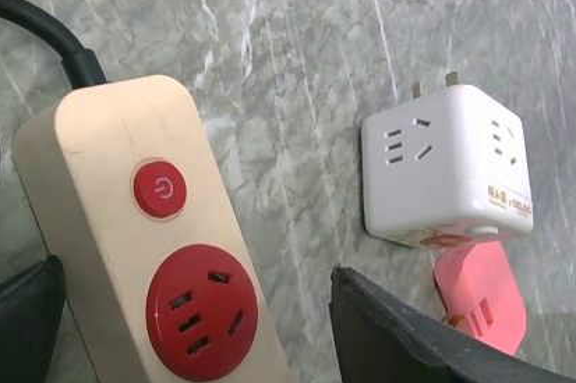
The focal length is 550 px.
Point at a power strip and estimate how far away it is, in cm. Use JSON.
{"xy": [122, 178], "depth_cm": 13.6}
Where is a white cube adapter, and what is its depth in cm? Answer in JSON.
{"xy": [444, 155], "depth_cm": 22.2}
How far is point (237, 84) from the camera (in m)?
0.217
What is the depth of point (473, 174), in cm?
21.4
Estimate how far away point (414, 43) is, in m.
0.319
